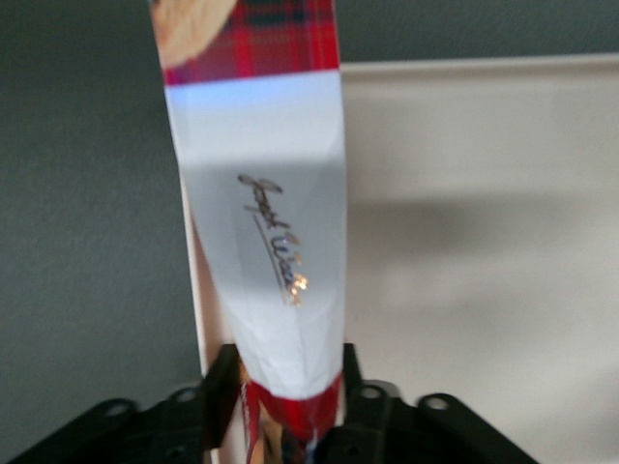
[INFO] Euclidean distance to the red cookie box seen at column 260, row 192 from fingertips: 9.8 centimeters
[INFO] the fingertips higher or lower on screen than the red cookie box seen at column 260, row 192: lower
